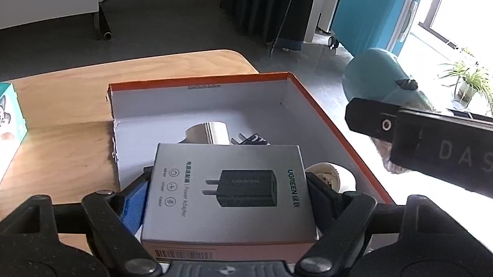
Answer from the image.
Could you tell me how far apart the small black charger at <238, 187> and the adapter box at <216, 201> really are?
12 millimeters
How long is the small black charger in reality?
25 millimeters
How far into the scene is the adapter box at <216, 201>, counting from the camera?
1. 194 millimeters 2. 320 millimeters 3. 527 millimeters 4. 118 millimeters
4
